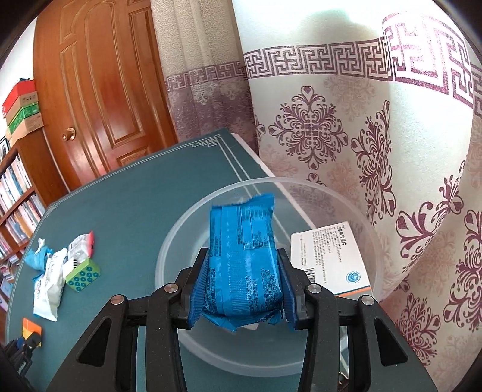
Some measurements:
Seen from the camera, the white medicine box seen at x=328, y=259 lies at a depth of 0.138 m.
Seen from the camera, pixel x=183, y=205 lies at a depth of 0.291 m.
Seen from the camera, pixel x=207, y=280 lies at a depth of 0.096 m.
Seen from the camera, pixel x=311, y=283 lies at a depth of 0.079 m.
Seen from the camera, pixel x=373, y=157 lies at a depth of 0.174 m.
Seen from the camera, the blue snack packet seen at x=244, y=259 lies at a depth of 0.101 m.
